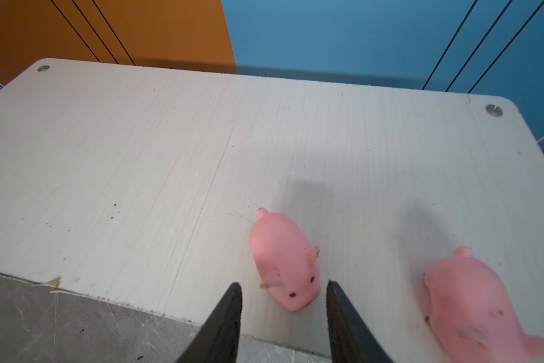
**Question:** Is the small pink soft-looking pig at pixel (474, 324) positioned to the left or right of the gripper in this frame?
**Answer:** Right

